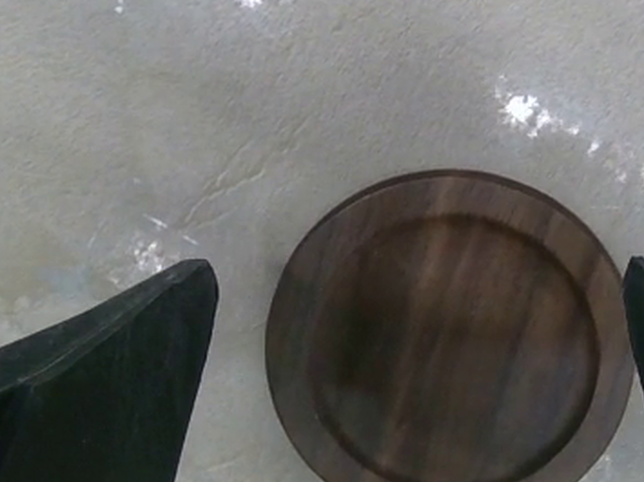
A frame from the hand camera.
Operator: The dark brown coaster at pixel 450,348: nearer than 0.01 m to the end effector's fingertips? (Y/N)
Robot: N
